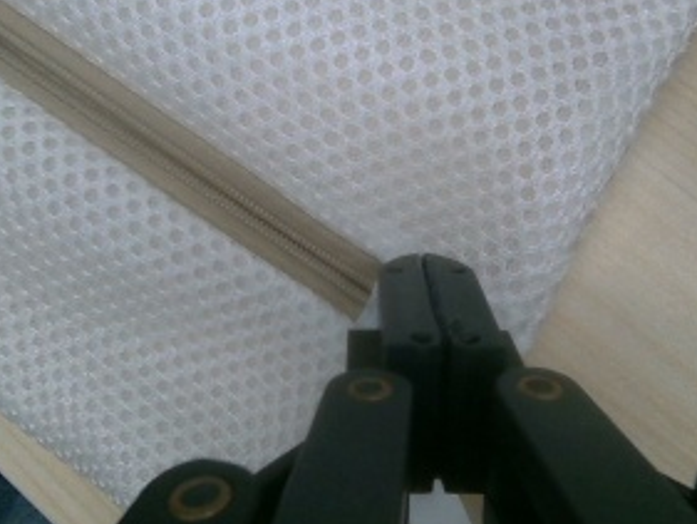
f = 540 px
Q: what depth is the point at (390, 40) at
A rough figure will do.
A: 11 centimeters.
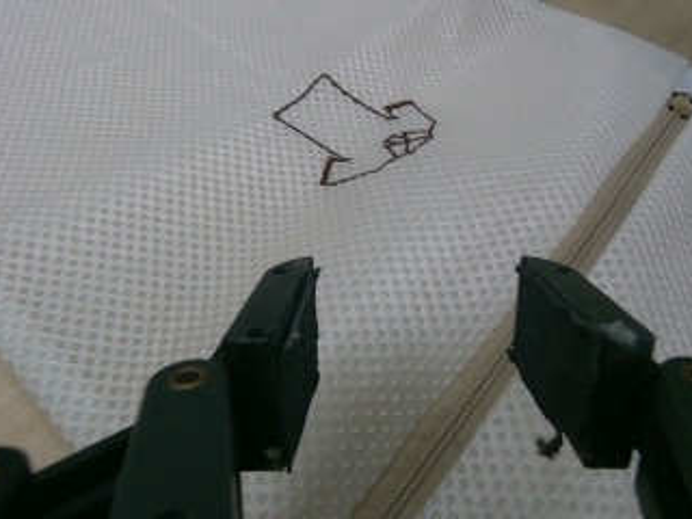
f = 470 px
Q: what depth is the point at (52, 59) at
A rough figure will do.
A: 22 centimeters.
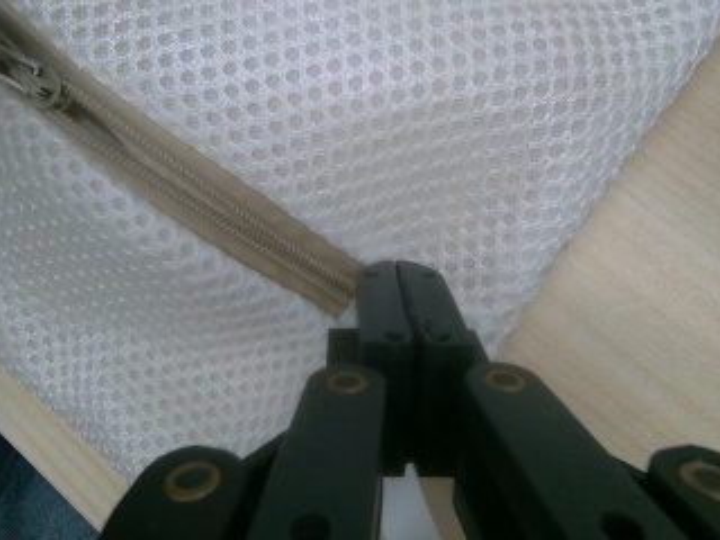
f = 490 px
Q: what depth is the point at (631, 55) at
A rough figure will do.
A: 10 centimeters.
